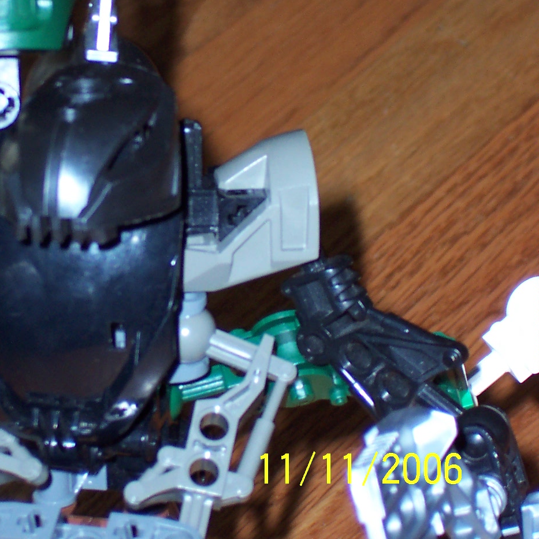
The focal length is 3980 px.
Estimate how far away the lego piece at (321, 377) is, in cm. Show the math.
Opposite edges: (169, 389), (466, 379)
Physical span ≈ 5.5 cm
Span in the image = √((466 − 169)² + (389 − 379)²) = 297 px
Depth = focal length × physical span / span in the image = 3980 × 5.5 / 297 = 73.7 cm
